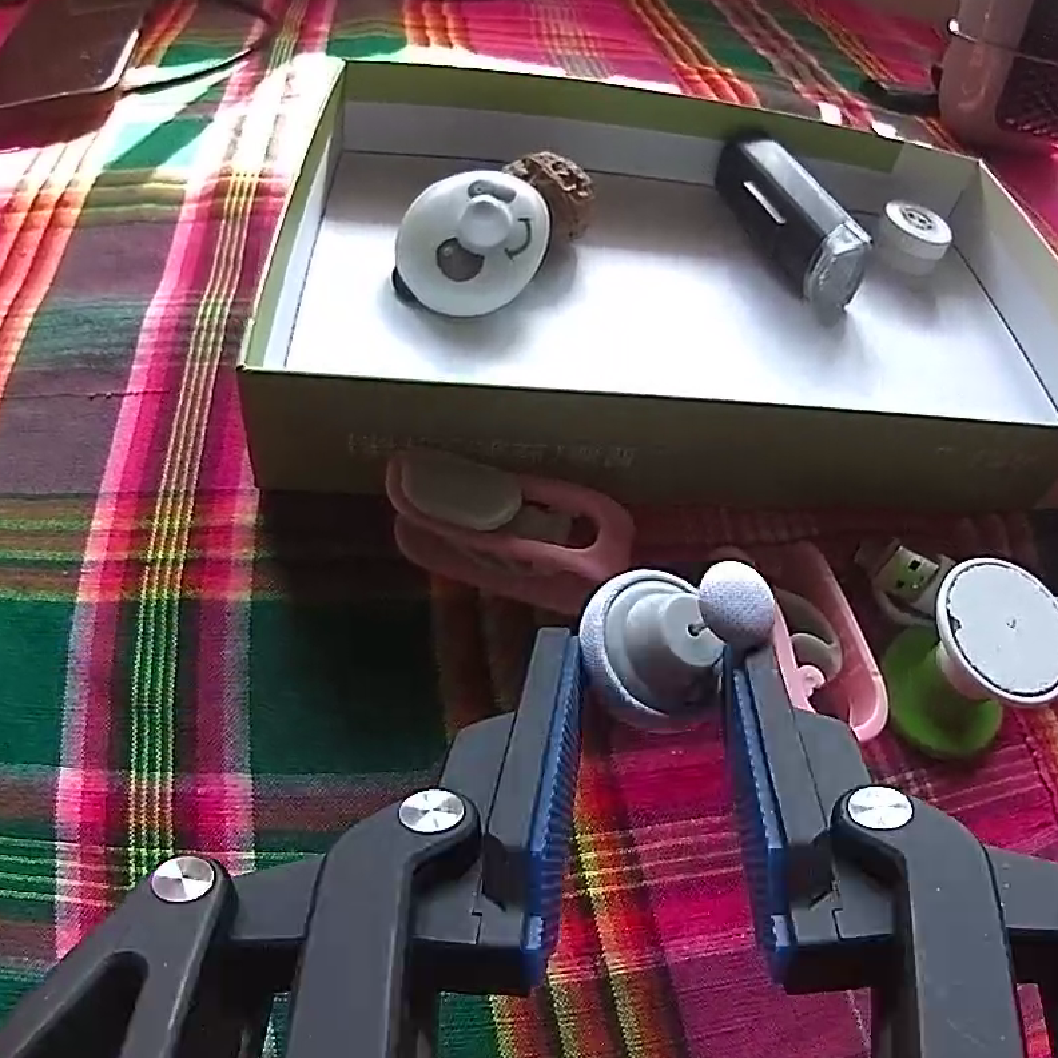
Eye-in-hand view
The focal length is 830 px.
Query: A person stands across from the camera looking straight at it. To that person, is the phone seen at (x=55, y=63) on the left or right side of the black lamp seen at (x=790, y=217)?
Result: right
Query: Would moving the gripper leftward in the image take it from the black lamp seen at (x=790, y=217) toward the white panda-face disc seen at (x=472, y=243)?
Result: yes
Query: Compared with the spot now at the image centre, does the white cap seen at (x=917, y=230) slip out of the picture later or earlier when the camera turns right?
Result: later
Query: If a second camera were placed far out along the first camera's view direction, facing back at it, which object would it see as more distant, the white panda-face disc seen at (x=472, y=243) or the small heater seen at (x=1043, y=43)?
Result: the white panda-face disc
